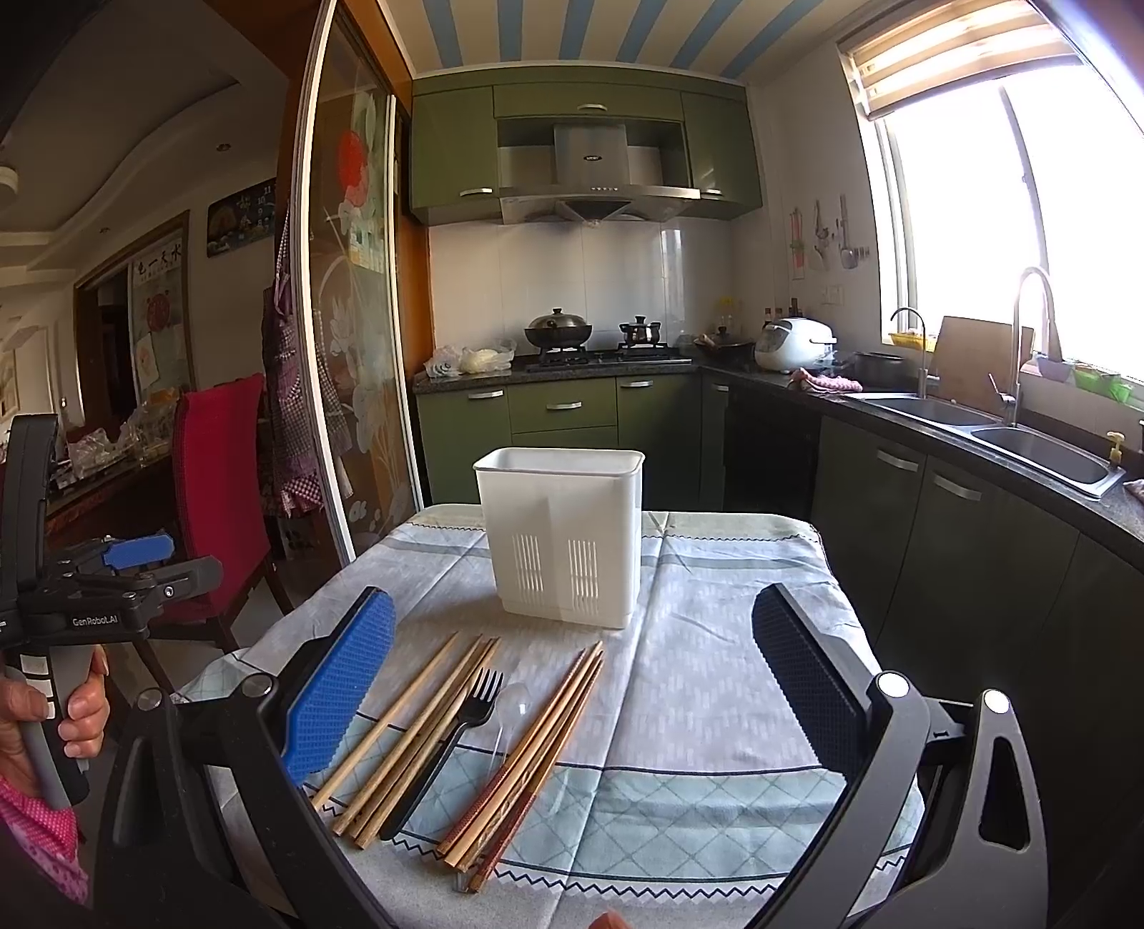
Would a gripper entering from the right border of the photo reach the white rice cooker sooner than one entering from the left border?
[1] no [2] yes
2
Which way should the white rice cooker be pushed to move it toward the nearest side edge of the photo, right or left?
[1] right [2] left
1
